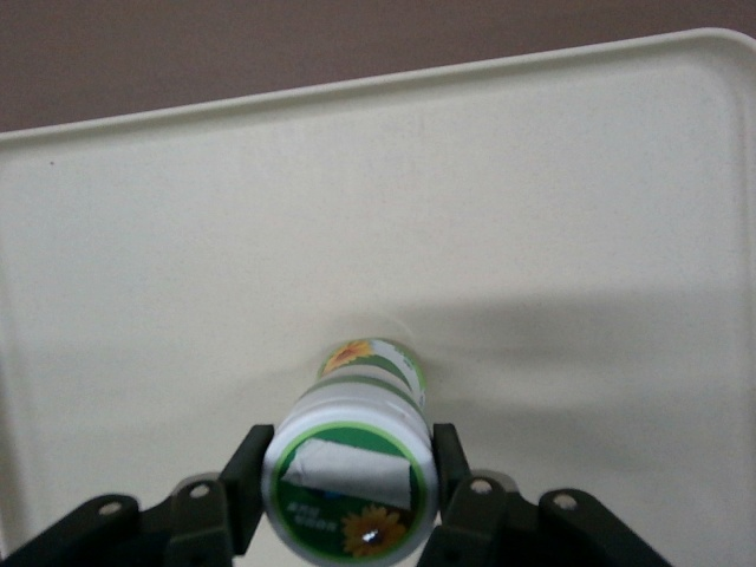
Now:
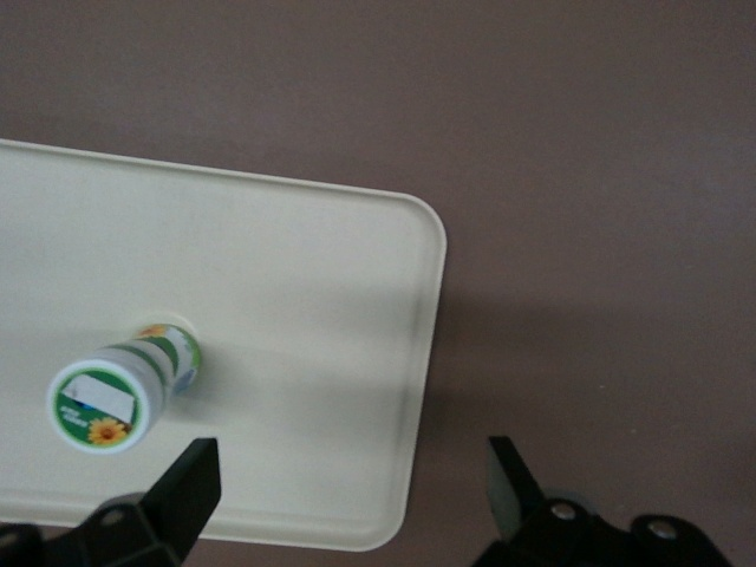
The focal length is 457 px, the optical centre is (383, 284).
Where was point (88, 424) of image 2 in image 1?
[338, 525]
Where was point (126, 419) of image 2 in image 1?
[403, 503]
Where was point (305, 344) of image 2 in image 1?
[576, 318]
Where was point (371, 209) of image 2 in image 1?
[640, 77]
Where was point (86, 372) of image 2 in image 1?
[315, 435]
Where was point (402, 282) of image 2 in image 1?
[713, 182]
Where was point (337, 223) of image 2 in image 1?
[589, 115]
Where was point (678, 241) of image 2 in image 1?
out of view
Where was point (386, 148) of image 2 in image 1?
out of view
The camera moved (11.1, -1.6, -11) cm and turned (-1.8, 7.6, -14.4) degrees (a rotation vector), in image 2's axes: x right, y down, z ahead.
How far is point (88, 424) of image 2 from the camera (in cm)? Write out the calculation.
Match in image 1: (338, 525)
Lens distortion: small
With the camera's turn undone = (338, 525) rotated by (1.8, -7.6, 14.4) degrees = (219, 488)
Parallax in x = 219 - 88 = 131 px
Pixels from centre = 219 - 383 = -164 px
Depth = (focal length * move right - pixels from centre * move ahead) / parallax = (457 * 11.1 - (-164) * (-11)) / 131 = (5072.7 - 1804) / 131 = 3268.7 / 131 = 25.0 cm
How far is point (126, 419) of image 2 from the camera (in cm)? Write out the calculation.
Match in image 1: (403, 503)
Lens distortion: small
With the camera's turn undone = (403, 503) rotated by (1.8, -7.6, 14.4) degrees = (290, 479)
Parallax in x = 290 - 126 = 164 px
Pixels from centre = 290 - 383 = -93 px
Depth = (focal length * move right - pixels from centre * move ahead) / parallax = (457 * 11.1 - (-93) * (-11)) / 164 = (5072.7 - 1023) / 164 = 4049.7 / 164 = 24.7 cm
